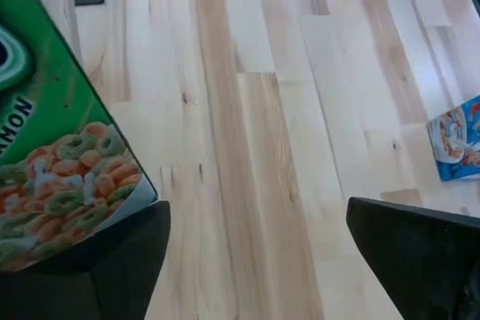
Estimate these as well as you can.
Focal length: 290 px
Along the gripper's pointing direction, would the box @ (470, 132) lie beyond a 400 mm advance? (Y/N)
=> N
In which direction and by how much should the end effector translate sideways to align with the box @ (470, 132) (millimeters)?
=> Right 227 mm
